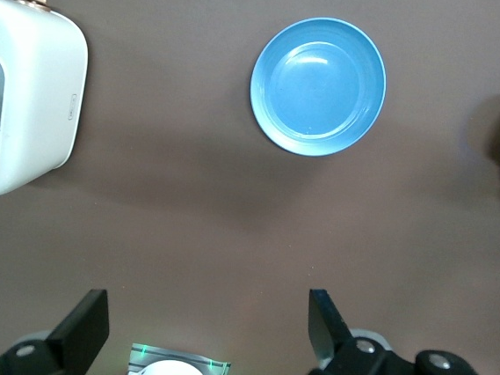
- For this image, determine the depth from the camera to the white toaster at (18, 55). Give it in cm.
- It's about 35 cm away.
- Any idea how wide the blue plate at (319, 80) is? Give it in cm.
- About 20 cm across.
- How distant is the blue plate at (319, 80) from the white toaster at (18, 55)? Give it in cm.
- Roughly 39 cm in a straight line.
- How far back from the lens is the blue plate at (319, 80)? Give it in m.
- Roughly 0.51 m from the viewpoint.
